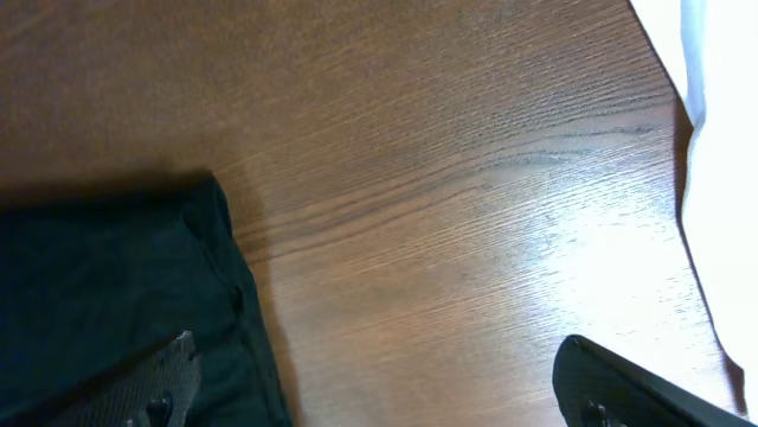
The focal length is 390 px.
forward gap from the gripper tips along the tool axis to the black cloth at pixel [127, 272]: 5.6 inches.
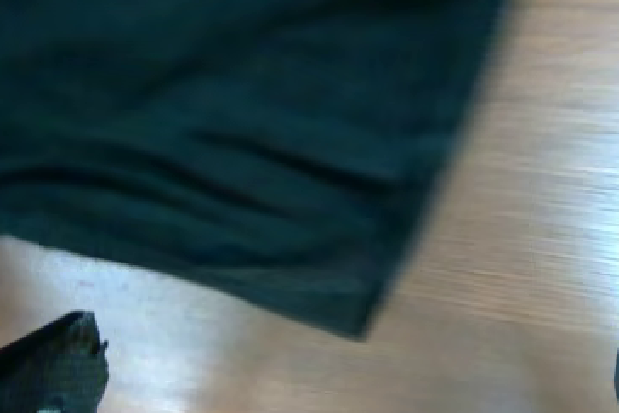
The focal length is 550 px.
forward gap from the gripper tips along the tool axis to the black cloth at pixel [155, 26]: 4.0 inches.
